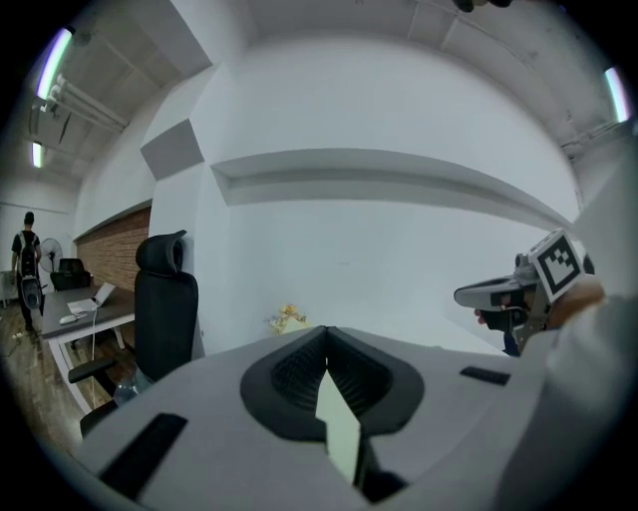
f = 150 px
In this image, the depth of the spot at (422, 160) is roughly 49.6 centimeters.
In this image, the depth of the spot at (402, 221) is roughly 63.1 centimeters.
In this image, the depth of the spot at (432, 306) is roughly 62.5 centimeters.
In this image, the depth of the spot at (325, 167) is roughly 61.9 centimeters.
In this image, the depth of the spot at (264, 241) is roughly 66.0 centimeters.
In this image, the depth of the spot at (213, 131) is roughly 47.9 centimeters.
